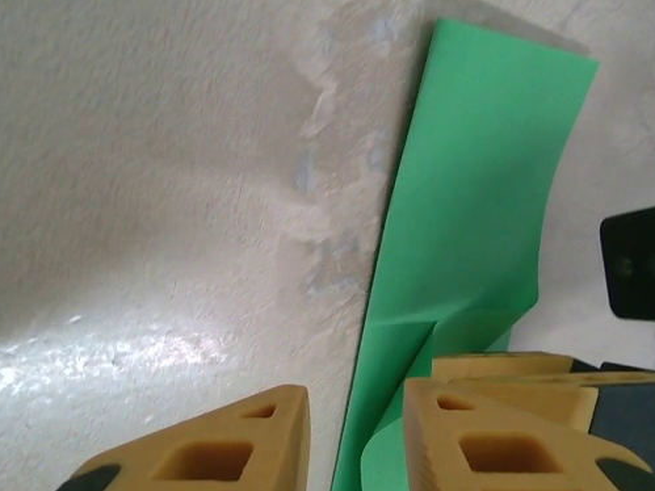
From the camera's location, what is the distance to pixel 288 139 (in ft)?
0.388

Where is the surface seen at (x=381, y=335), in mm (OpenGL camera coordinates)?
(18, -29, -168)

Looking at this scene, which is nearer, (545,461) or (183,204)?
(545,461)

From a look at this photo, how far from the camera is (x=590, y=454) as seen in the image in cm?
6.5

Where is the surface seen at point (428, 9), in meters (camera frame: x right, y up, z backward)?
(0.027, 0.062, -0.130)

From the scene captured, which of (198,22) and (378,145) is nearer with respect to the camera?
(198,22)

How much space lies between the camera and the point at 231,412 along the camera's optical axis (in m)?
0.081

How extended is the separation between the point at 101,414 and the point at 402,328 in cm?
9.6

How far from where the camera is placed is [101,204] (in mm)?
98

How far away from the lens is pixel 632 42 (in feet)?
0.684

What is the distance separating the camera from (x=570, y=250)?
0.798 ft

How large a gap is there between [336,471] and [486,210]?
0.105 m

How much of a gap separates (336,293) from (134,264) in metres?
0.060

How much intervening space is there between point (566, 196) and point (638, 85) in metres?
0.067

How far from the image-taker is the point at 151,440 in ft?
0.242

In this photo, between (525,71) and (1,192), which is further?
(525,71)

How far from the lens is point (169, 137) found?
0.331 feet

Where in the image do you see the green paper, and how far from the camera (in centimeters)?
(485, 168), 17.2 centimeters
